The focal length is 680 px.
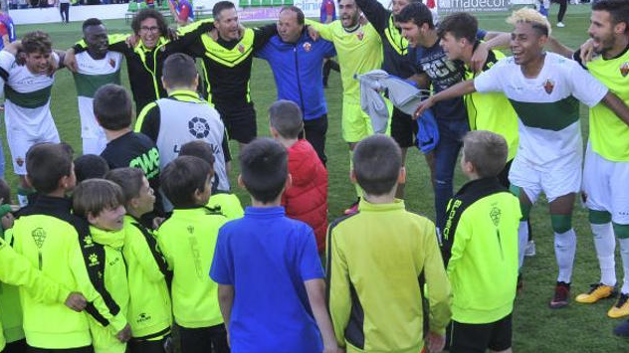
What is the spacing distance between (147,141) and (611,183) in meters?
3.30

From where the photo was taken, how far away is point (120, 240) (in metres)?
3.59

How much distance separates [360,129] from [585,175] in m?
2.93

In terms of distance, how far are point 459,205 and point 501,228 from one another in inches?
9.9

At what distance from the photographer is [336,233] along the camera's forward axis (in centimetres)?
305

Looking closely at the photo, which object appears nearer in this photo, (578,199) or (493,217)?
(493,217)

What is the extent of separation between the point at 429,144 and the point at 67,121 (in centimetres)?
821

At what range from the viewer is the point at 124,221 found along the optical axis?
372cm

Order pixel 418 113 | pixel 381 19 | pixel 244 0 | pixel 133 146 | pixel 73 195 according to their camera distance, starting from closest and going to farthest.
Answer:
pixel 73 195, pixel 133 146, pixel 418 113, pixel 381 19, pixel 244 0

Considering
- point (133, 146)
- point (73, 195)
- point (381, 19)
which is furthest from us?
point (381, 19)

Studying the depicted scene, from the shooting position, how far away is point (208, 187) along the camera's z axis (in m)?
3.70

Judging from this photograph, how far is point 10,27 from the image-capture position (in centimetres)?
1899

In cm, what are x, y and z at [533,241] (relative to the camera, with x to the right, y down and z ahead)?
(209, 62, 653)

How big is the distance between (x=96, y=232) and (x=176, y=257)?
446 mm

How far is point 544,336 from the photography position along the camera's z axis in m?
4.92

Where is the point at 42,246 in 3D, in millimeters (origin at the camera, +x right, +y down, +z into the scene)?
(-1400, 358, 3485)

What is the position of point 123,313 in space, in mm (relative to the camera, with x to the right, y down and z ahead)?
(-1018, 733, 3623)

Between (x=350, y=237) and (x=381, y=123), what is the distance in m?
4.16

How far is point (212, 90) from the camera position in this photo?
7391mm

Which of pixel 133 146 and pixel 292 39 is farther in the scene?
pixel 292 39

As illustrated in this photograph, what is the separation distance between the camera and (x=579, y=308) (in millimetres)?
5290

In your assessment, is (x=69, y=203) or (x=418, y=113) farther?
(x=418, y=113)

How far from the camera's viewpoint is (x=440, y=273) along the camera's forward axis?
3.07m
